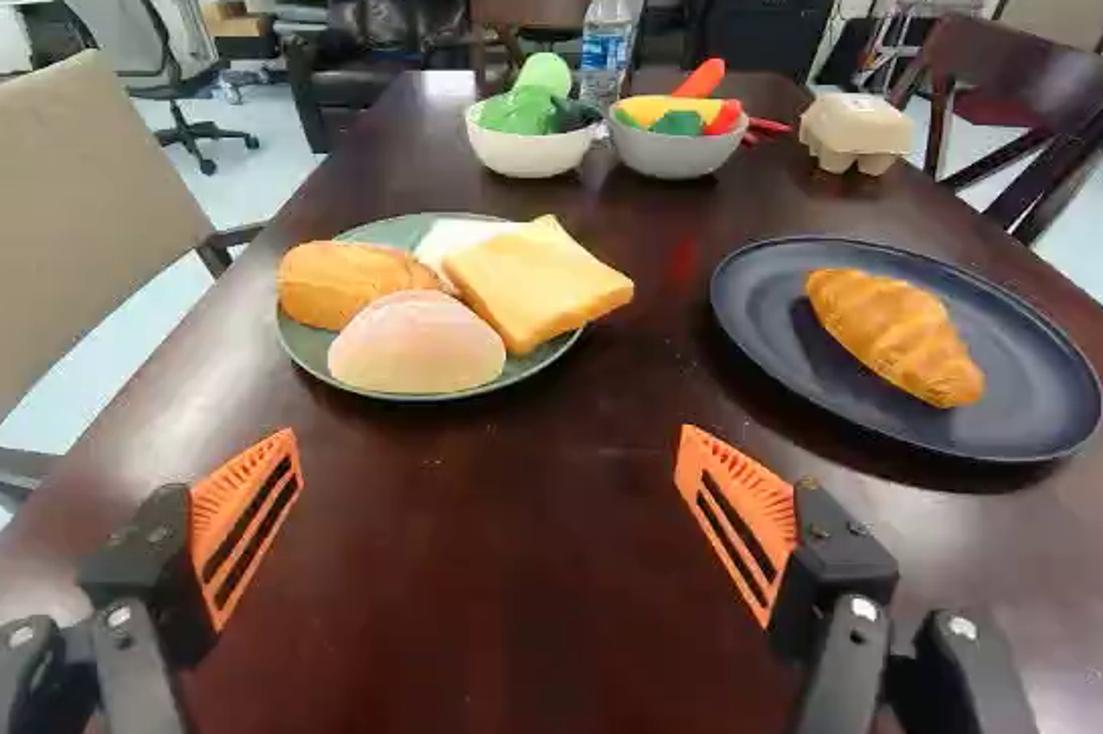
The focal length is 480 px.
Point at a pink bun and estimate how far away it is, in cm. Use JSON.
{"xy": [415, 342], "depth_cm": 28.9}
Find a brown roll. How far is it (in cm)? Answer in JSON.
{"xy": [353, 278], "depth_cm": 34.8}
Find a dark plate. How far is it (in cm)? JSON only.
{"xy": [753, 328], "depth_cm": 37.6}
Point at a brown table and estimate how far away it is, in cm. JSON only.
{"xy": [490, 631], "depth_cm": 22.1}
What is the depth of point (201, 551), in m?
0.121
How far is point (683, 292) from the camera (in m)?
0.426
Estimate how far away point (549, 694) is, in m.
0.203
